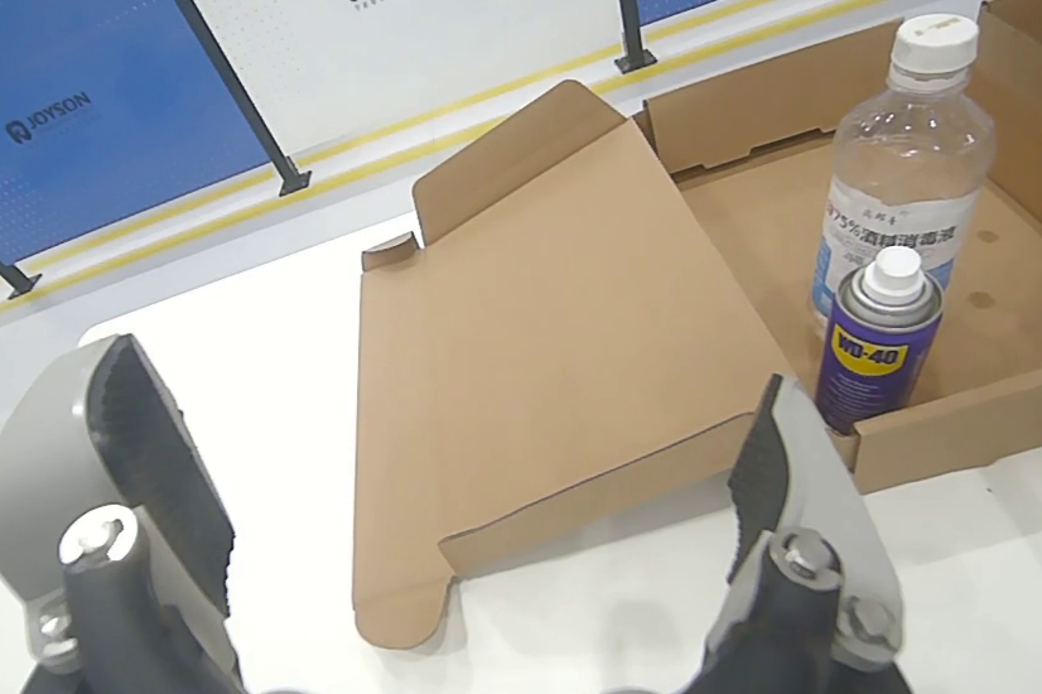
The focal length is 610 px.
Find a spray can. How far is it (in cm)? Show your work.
Position in the image: (886, 305)
Opposite edges: (828, 323), (924, 357)
Size in the image = sqrt((924 - 828)^2 + (357 - 323)^2) = 102 px
Actual size: about 4.3 cm
Distance = focal length * actual size / size in the image = 610 * 4.3 / 102 = 25.7 cm
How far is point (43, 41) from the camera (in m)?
2.13
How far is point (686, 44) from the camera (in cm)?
229.7
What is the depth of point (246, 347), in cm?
54.7
